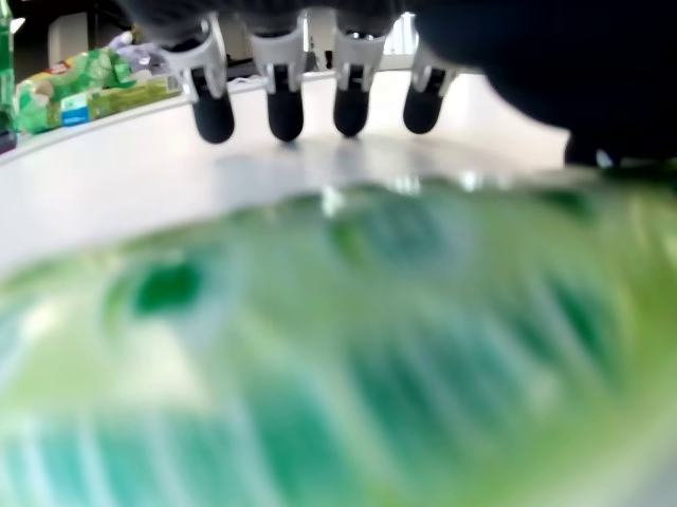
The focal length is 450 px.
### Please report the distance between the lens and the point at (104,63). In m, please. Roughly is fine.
0.45 m.

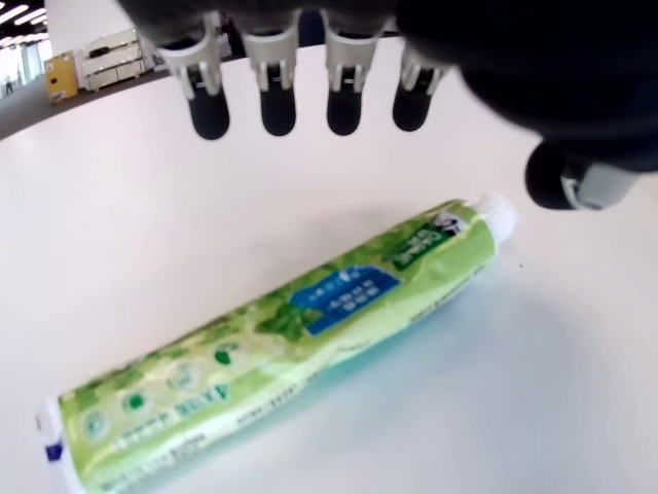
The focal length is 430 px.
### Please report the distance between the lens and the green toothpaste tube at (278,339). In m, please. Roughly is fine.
0.10 m.

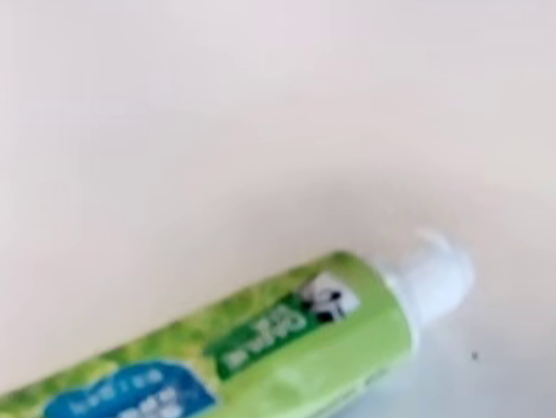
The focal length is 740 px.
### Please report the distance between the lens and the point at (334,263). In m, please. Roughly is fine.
0.14 m.

